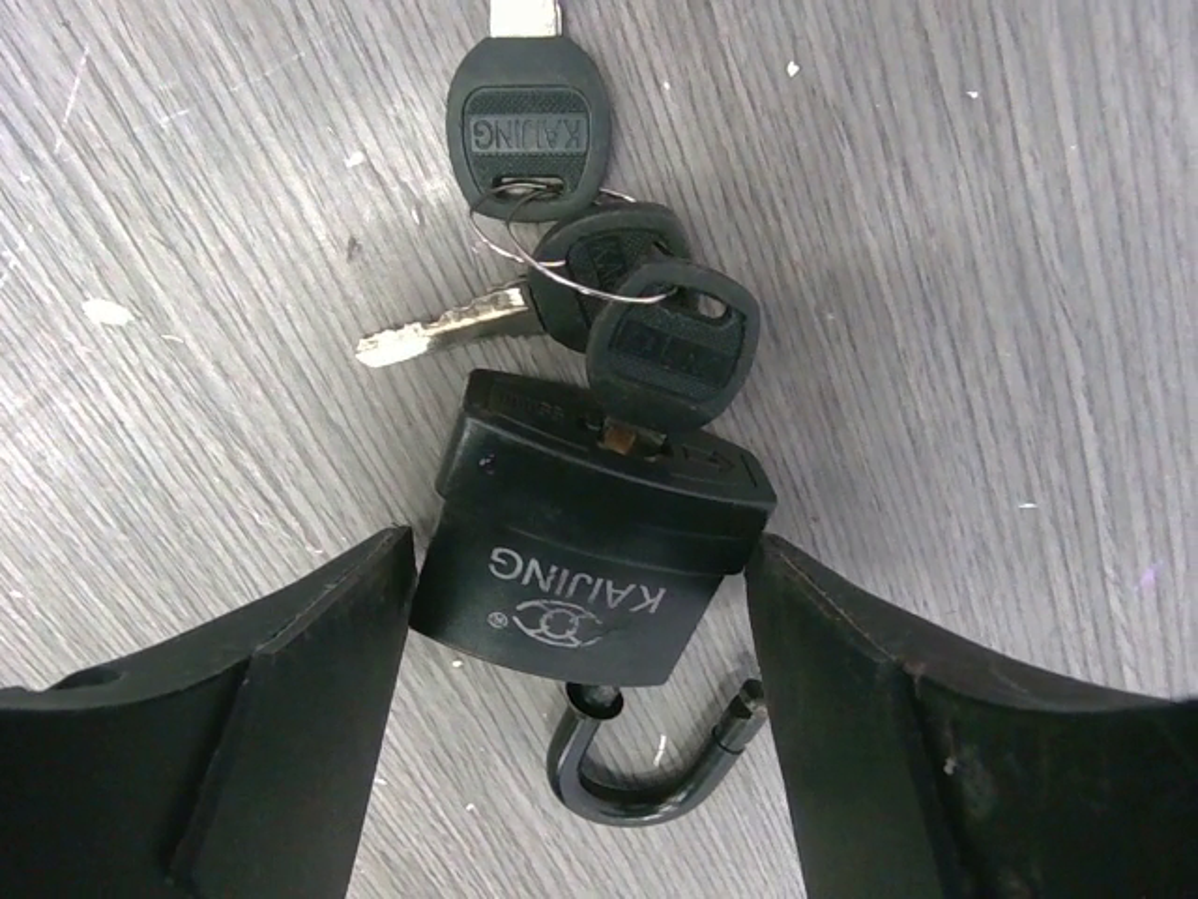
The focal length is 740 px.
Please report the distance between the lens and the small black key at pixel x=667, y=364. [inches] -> Somewhere near 4.6 in.
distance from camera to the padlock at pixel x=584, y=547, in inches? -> The camera is 4.9 in from the padlock at pixel x=584, y=547.
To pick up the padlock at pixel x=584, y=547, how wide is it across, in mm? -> It's about 52 mm across.
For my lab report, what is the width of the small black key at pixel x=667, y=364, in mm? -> About 26 mm.
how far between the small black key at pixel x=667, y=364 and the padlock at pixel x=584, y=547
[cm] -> They're about 3.4 cm apart.
